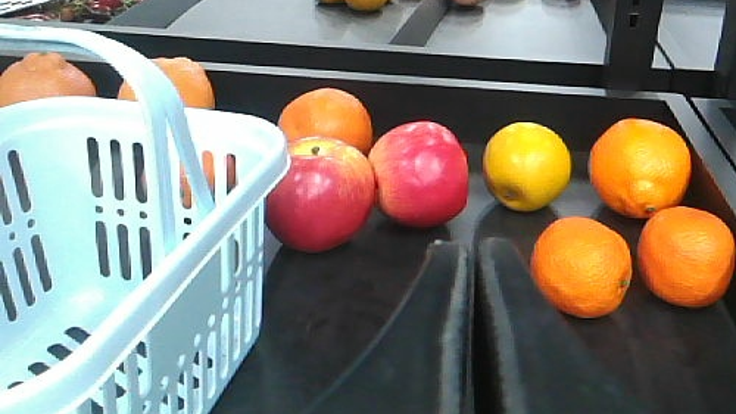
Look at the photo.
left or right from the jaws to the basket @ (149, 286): left
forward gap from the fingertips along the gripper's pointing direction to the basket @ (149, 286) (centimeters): 16
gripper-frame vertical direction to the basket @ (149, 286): down
